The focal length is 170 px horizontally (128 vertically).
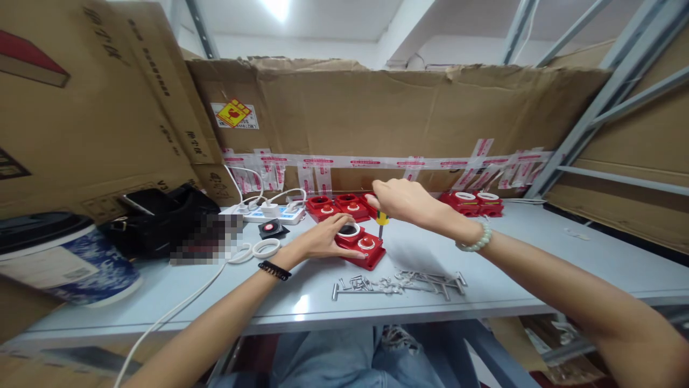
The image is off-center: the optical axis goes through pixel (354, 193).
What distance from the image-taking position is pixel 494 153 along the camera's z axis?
49.9 centimetres

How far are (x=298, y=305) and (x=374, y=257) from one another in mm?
154

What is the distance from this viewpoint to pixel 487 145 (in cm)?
48.0

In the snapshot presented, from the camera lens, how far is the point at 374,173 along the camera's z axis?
51.7 centimetres

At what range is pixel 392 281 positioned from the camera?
293mm

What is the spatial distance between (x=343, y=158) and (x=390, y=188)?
279 millimetres

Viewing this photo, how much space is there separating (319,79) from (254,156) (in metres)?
0.30

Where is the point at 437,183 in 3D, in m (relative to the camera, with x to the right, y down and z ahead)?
(0.273, -0.042, 0.557)

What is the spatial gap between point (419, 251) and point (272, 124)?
20.58 inches

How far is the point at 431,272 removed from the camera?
31.0cm

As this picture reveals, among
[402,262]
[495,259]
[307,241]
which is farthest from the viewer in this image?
[402,262]

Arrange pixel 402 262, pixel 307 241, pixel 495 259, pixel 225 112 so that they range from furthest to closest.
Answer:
pixel 225 112 > pixel 402 262 > pixel 307 241 > pixel 495 259

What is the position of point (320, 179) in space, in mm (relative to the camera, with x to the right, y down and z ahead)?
(-105, -56, 521)

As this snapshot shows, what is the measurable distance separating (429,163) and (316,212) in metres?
0.37

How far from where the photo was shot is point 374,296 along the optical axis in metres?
0.27

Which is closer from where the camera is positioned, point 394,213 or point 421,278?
point 394,213

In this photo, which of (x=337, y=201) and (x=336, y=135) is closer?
(x=336, y=135)

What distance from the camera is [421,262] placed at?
1.083 ft

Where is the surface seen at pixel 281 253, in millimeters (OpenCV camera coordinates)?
(-117, 128, 273)

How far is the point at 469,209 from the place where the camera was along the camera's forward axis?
0.51 metres

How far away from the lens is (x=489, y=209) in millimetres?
512

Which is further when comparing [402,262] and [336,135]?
[336,135]

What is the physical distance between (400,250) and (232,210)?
473mm
